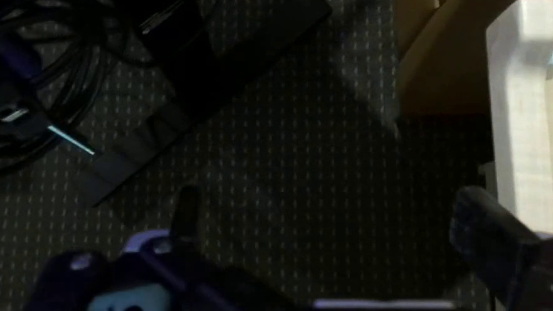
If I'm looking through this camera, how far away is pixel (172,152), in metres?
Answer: approximately 0.951 metres
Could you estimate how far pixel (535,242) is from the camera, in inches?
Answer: approximately 5.1 inches
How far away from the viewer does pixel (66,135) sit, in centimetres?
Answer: approximately 34.7 centimetres
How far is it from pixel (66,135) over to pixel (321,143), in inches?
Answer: approximately 25.9 inches
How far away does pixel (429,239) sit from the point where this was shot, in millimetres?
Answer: approximately 920 millimetres
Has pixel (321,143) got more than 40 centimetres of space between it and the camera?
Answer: yes
